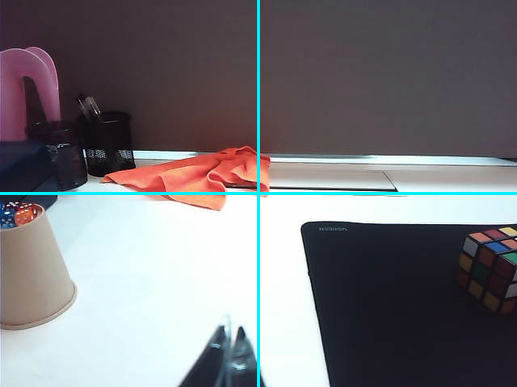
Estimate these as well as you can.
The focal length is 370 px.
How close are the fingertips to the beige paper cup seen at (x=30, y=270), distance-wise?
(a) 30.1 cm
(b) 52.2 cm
(a) 30.1 cm
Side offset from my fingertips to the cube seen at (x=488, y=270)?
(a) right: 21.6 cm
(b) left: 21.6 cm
(a) right: 21.6 cm
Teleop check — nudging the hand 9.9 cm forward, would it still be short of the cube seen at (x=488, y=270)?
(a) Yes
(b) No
(a) Yes
